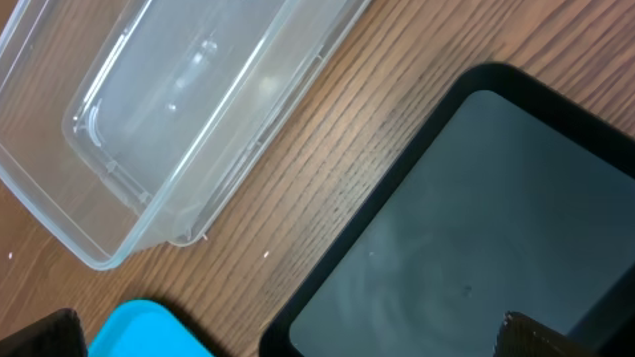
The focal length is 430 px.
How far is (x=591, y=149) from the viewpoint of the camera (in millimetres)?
294

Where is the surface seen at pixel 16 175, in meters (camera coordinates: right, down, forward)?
(-0.222, -0.002, 0.301)

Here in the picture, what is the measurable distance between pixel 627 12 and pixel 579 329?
8.25 inches

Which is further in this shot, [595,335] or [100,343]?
[100,343]

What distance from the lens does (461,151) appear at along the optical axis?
0.316m

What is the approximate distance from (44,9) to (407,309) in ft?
1.171

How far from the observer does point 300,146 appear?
1.151 ft

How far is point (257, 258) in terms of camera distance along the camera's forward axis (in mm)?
361

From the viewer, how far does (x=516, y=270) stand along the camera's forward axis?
30.7cm

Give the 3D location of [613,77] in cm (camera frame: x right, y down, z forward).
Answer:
(19.2, -6.6, 29.3)

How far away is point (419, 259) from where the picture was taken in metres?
0.324

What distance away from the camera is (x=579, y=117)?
0.296 meters

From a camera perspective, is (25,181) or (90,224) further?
(90,224)

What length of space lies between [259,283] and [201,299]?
0.059 meters

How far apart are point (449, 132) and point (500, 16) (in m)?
0.087

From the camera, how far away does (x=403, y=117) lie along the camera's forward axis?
0.329 metres

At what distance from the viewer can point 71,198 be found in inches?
16.32

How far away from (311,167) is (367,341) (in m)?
0.141

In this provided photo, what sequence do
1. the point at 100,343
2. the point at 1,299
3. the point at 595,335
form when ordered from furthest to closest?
the point at 1,299
the point at 100,343
the point at 595,335

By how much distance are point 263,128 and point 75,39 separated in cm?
22.6

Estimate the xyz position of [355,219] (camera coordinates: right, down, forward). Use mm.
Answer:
(29, 32, 337)

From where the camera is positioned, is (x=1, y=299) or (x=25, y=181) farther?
(x=1, y=299)

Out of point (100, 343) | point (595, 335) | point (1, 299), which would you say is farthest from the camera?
point (1, 299)
